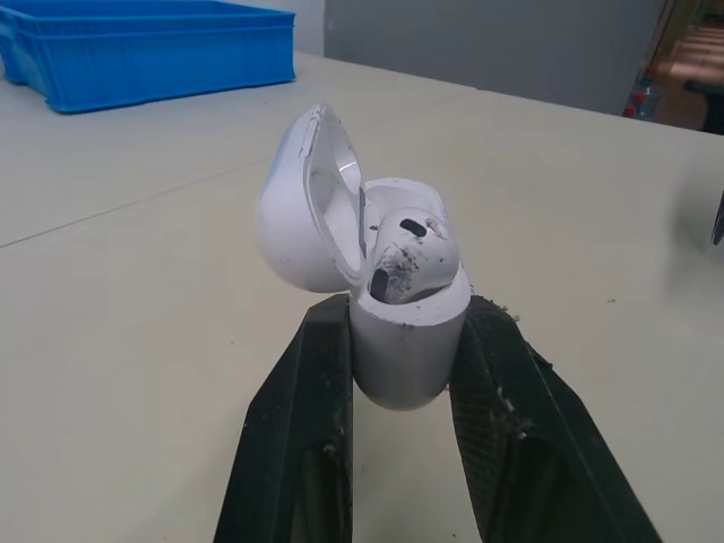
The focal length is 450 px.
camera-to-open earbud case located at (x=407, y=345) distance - 71 mm
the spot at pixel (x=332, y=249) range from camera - 68 mm
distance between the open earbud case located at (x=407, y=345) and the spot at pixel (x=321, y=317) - 15 mm
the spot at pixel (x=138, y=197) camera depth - 279 mm
